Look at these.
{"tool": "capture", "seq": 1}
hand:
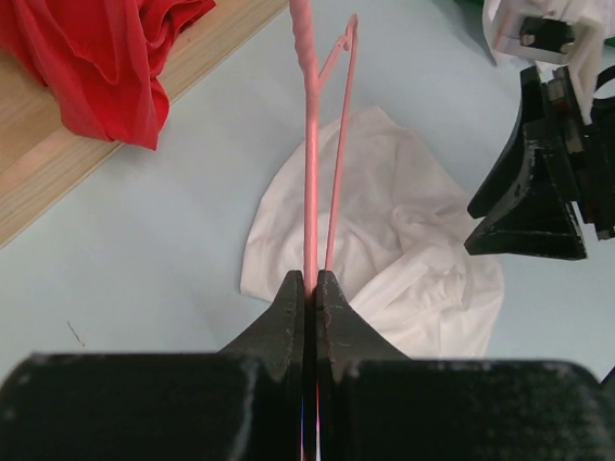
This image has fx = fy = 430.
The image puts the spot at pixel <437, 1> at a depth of 516 mm.
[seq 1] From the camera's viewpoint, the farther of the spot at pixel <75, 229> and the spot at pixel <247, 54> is the spot at pixel <247, 54>.
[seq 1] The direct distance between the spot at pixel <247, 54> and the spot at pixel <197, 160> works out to 138 mm.
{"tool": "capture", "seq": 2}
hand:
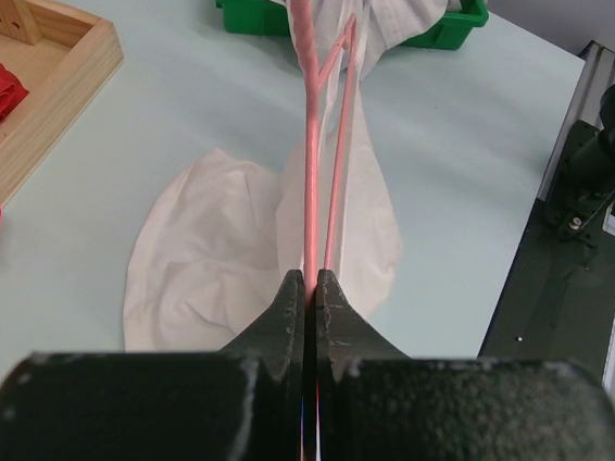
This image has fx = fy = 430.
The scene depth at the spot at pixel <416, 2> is 527 mm.
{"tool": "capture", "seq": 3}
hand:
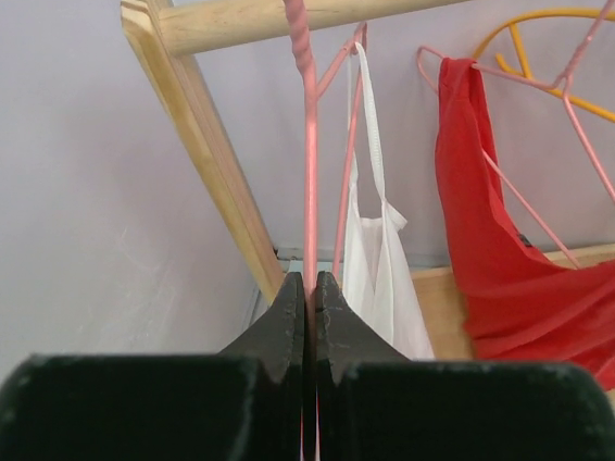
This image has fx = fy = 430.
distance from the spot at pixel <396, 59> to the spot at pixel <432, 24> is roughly 58 mm
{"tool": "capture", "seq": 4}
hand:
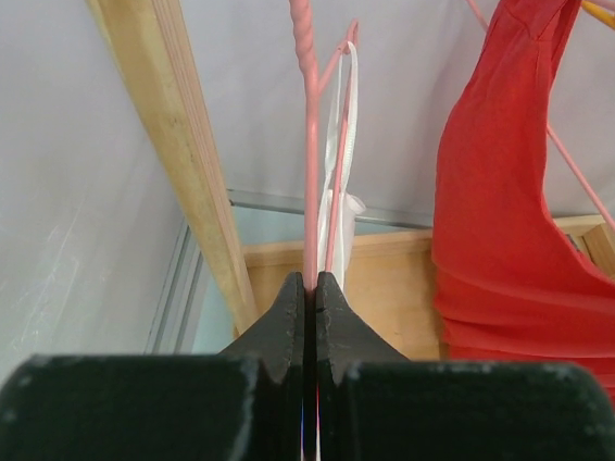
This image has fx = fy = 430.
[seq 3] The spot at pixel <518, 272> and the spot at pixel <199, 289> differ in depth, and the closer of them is the spot at pixel <518, 272>.
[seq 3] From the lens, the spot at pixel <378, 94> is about 553 mm away.
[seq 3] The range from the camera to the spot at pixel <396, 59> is 510 mm.
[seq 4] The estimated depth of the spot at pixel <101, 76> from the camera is 409 mm.
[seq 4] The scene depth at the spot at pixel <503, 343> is 423 mm.
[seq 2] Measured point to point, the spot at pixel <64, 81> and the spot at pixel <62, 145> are 65 mm apart.
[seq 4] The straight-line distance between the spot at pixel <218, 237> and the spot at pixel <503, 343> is 325 mm.
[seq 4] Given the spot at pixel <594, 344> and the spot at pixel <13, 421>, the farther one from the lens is the spot at pixel <594, 344>.
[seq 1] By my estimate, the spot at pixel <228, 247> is 380 mm from the camera.
